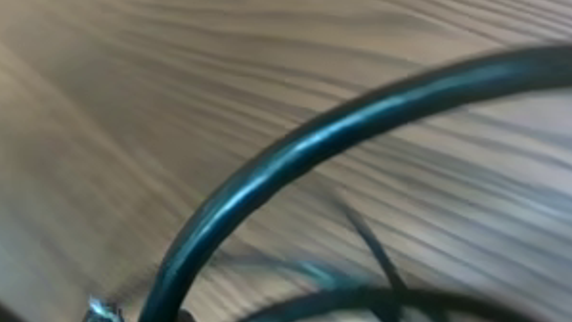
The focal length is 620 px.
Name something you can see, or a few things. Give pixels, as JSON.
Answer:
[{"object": "arching black strand", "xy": [414, 98]}]

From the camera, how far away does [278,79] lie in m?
0.307

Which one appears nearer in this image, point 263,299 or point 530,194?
point 530,194

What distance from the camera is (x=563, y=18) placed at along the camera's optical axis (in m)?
0.262

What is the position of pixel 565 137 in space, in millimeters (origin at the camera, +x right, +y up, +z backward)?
(100, 10, -252)

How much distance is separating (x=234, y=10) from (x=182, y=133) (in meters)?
0.071

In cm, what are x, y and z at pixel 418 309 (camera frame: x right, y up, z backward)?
(4.8, -5.6, -25.8)

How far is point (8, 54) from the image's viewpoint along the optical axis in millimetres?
398

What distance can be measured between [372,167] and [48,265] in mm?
189

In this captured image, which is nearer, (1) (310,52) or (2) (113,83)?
(1) (310,52)

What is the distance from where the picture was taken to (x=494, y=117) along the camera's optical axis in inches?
10.38

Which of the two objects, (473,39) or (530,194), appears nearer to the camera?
(530,194)

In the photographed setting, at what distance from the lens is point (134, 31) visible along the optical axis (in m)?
0.354

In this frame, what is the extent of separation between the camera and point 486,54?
0.270 m

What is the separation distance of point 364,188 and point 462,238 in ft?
0.139

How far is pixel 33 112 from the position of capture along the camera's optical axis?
375 millimetres

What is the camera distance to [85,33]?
1.220ft

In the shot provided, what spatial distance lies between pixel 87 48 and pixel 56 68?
0.026 meters
